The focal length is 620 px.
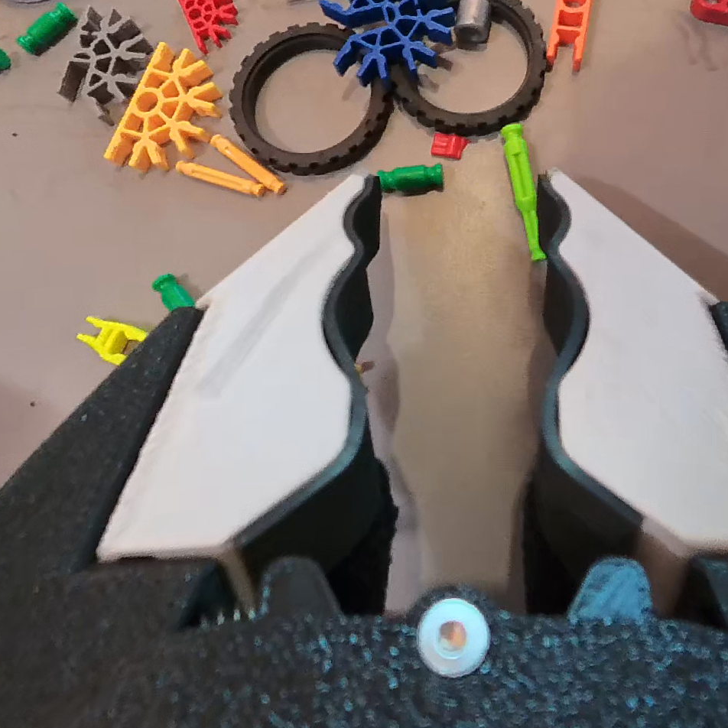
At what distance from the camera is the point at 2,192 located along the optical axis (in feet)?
0.62

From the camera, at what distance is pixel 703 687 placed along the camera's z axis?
0.165 ft

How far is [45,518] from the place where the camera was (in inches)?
2.98

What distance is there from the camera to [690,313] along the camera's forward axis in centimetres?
8.5

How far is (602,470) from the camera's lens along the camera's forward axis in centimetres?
6.9

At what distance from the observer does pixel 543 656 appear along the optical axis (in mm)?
54

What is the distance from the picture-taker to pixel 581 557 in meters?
0.08

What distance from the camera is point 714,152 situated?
0.14 metres

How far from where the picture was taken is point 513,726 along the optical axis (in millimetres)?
51
